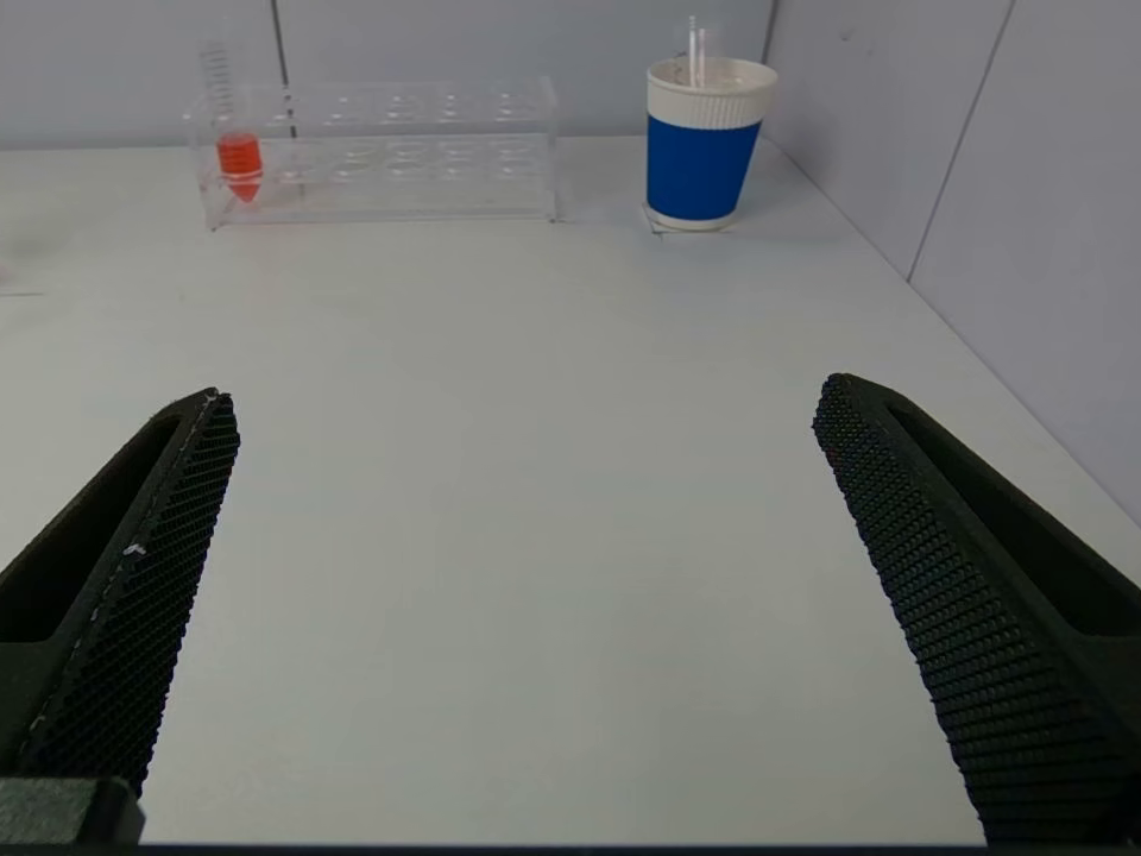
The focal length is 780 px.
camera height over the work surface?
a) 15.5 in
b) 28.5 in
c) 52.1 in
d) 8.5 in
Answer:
d
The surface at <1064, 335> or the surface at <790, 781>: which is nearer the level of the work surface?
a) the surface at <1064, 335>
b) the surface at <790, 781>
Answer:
b
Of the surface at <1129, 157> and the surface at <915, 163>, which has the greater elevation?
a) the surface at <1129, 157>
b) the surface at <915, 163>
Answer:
a
